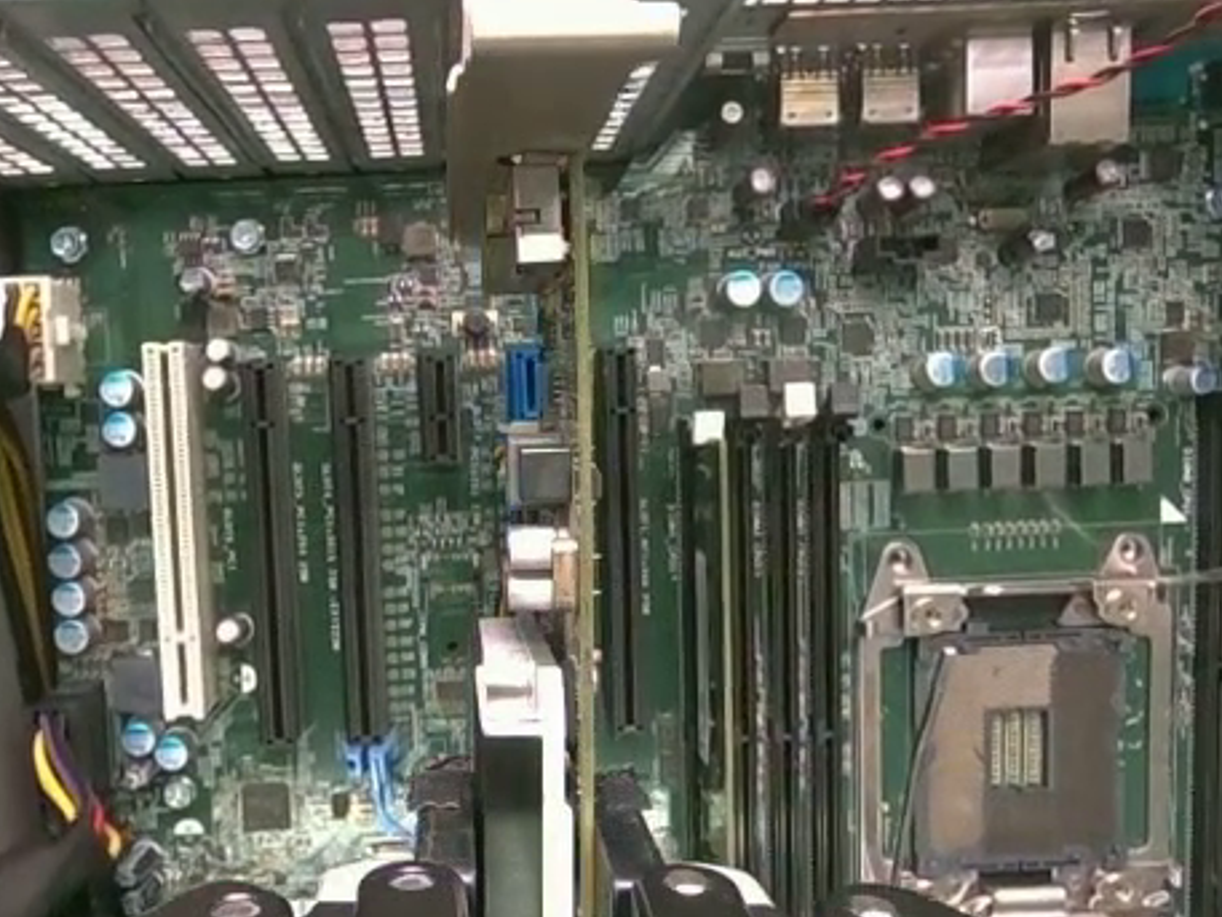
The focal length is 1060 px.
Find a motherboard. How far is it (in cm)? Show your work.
Pixel: (886, 568)
Edges: (52, 530), (1210, 516)
Span in the image = √((1210 - 52)² + (530 - 516)²) = 1158 px
Physical span ≈ 27.4 cm
Distance from the camera = focal length · physical span / span in the image = 1060 · 27.4 / 1158 = 25.1 cm
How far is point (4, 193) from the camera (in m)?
0.242
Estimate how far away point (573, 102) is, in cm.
12.1
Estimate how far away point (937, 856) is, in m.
0.253
